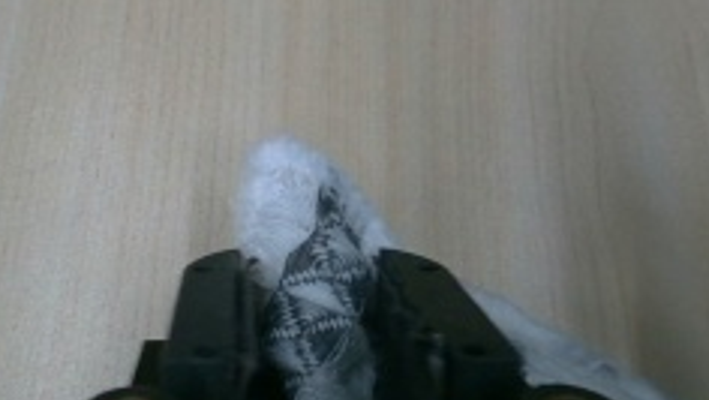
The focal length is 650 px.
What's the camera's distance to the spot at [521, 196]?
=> It's 13.2cm away.
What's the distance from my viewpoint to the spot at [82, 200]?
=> About 11.8cm.
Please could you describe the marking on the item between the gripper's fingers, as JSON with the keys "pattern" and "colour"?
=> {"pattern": "criss-crossing bands with zigzag, stitch-like lines", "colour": "dark grey and white"}
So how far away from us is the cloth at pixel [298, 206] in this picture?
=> The camera is 8.8cm from the cloth at pixel [298, 206].
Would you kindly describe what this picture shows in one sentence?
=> Two black gripper fingers are pinching a fuzzy, whitish fabric-like item with dark markings over a light wood-grain surface.
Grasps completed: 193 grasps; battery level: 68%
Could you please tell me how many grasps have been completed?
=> 193 grasps
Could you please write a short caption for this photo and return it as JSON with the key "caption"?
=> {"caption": "A black gripper holding a soft white item with a dark pattern above a wood-grain surface"}
